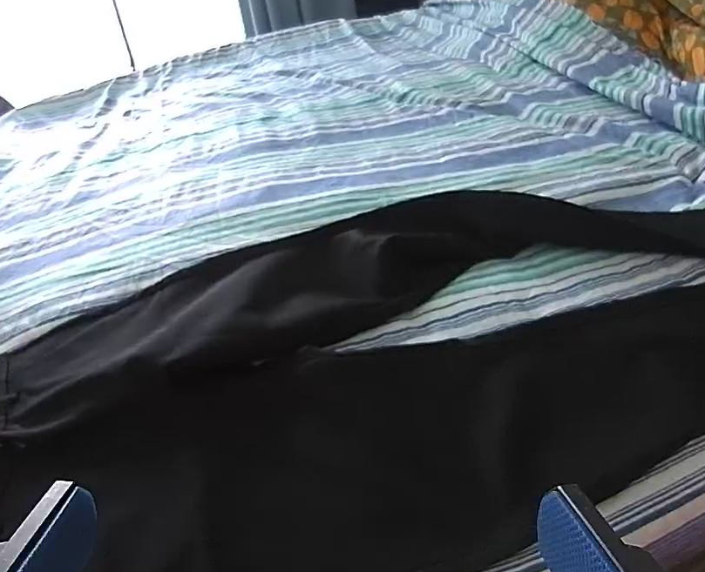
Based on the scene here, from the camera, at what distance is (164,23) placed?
2419mm

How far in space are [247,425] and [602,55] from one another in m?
0.993

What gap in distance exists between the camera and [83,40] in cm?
245.9

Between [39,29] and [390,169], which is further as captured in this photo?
[39,29]

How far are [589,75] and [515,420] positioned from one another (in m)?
0.833

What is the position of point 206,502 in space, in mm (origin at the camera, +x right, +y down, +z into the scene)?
(-100, 150, 340)

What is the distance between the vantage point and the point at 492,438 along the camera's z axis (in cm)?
36.8

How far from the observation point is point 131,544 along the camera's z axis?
12.31 inches

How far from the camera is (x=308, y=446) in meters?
0.377

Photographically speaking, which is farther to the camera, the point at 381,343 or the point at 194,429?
the point at 381,343

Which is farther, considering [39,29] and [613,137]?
[39,29]

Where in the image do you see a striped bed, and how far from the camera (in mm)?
(233, 142), 930 mm

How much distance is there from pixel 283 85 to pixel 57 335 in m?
0.869

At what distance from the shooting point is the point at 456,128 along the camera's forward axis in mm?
884

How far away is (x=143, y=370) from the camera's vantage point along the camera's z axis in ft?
1.384

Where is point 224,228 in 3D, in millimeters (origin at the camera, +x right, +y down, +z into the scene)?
(-163, -75, 672)

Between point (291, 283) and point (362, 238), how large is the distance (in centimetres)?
9.7

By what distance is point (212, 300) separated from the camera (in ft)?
1.678
